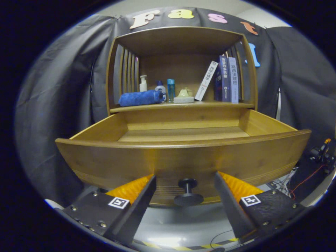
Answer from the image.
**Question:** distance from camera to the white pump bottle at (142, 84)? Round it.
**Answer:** I'd say 59 centimeters.

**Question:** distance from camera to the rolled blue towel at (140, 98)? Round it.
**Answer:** I'd say 41 centimeters.

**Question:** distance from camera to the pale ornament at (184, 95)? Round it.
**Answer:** I'd say 39 centimeters.

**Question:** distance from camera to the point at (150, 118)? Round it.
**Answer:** I'd say 45 centimeters.

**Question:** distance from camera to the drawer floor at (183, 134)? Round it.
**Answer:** I'd say 40 centimeters.

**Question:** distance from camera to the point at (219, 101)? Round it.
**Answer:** I'd say 46 centimeters.

